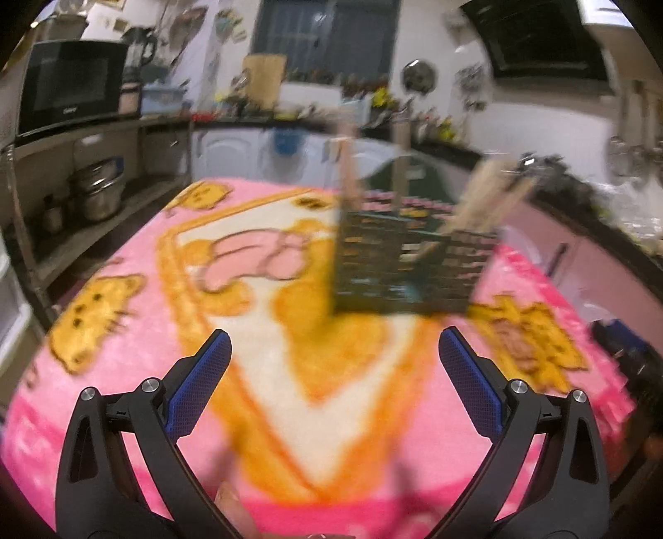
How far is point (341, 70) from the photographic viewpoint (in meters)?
1.607

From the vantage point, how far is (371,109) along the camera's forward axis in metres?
1.676

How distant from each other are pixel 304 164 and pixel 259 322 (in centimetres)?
132.2

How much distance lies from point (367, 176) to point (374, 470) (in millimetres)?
273

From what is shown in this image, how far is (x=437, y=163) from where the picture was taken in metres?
1.000

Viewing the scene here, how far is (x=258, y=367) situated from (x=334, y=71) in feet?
7.064

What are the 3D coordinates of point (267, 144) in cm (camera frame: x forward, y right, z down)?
(130.7, -36.5, -67.8)

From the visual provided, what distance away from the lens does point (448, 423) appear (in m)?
0.160

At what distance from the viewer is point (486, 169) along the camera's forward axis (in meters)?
0.255

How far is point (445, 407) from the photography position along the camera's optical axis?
0.173 meters

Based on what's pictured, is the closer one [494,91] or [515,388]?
[515,388]

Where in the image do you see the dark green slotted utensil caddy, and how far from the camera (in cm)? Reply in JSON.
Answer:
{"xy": [408, 265], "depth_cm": 24.3}

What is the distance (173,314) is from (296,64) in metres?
2.135

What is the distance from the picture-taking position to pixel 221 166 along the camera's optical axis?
1337 millimetres

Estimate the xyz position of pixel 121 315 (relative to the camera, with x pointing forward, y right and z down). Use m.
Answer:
(0.197, -0.220, 0.054)

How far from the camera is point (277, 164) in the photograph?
137.5 centimetres

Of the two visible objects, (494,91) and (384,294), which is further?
(494,91)

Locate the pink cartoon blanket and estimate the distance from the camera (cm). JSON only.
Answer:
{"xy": [137, 332], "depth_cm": 18.7}
